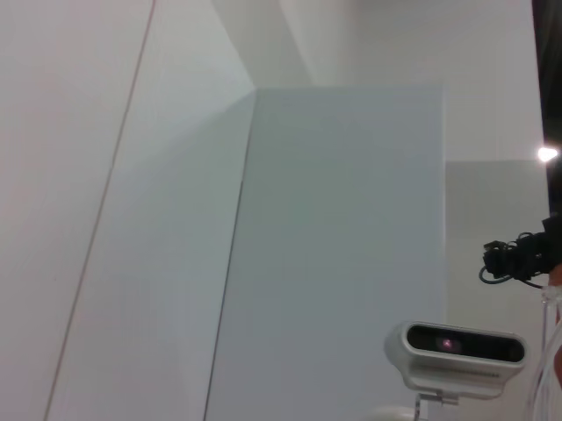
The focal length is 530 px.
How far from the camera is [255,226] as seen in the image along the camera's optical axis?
40.57 inches

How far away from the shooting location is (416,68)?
2.258m

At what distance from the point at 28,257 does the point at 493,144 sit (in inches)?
73.98

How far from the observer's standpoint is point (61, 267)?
22.35 inches

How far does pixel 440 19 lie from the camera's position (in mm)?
2336

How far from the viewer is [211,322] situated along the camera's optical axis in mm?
935

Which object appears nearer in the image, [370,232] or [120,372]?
[120,372]

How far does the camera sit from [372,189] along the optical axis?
1.008 metres

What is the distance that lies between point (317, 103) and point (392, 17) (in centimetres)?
149.5

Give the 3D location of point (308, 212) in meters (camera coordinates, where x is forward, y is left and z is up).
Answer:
(1.017, -0.063, 0.001)

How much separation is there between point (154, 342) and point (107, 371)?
0.365ft

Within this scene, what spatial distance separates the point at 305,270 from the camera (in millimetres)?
970

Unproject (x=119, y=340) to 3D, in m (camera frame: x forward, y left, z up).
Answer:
(0.672, 0.194, -0.160)

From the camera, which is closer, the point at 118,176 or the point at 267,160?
the point at 118,176

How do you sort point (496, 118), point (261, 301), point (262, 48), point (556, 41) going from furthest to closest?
point (556, 41), point (496, 118), point (262, 48), point (261, 301)

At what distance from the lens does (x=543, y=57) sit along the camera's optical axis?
373.9cm

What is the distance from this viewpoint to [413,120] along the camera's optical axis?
3.452 ft

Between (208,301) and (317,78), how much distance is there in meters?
1.045

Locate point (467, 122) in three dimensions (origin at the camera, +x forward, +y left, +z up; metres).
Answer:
(2.104, -0.750, 0.356)

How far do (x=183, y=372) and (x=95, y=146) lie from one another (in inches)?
15.46

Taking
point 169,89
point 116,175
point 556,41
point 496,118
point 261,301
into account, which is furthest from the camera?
point 556,41

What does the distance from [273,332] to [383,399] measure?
212 millimetres

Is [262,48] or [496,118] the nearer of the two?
[262,48]
